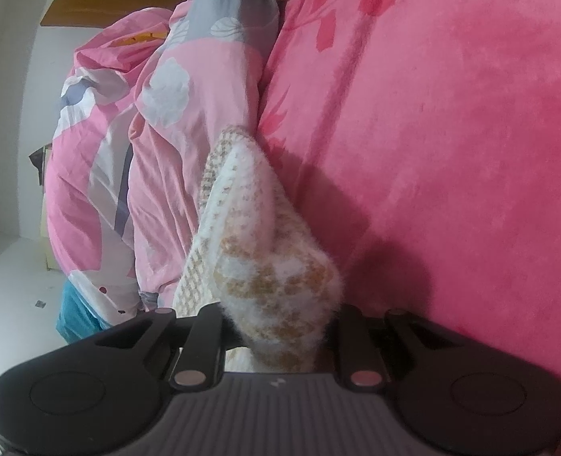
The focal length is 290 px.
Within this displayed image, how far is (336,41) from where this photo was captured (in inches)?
7.57

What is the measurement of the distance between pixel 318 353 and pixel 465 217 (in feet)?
0.209

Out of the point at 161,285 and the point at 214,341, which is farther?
the point at 161,285

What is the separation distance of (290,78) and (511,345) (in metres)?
0.288

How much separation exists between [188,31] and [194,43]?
0.036 meters

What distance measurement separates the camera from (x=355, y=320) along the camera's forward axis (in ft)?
0.277

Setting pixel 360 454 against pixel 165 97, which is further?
pixel 165 97

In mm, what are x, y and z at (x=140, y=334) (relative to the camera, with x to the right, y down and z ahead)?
(-40, 31, 75)

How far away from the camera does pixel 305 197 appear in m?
0.203

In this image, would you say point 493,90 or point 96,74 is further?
point 96,74

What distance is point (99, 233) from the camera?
62.1cm

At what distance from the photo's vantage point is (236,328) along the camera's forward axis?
86 mm

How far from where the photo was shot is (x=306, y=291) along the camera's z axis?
0.082 metres

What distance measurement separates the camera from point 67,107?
52.7 cm

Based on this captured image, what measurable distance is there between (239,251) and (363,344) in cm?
4.3

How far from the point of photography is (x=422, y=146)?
107 millimetres

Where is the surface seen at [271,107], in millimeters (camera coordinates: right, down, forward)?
(-10, -137, 324)

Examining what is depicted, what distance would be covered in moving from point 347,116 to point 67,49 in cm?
275.8

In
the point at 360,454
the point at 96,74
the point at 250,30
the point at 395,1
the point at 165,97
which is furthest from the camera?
the point at 96,74

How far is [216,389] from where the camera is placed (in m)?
0.053

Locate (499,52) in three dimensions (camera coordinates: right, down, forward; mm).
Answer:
(74, -58, 67)

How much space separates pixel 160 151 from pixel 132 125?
0.089 m

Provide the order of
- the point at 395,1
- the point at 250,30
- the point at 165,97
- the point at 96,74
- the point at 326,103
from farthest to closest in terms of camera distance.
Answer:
the point at 96,74
the point at 165,97
the point at 250,30
the point at 326,103
the point at 395,1
